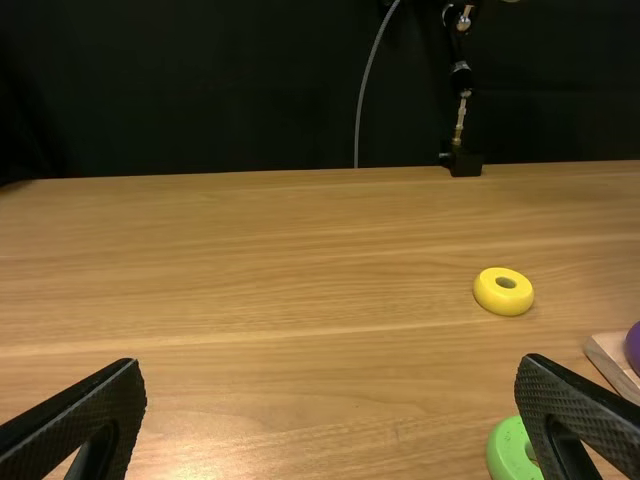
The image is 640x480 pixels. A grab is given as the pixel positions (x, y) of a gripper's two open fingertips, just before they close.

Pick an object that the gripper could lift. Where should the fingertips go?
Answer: [[460, 285], [545, 311]]

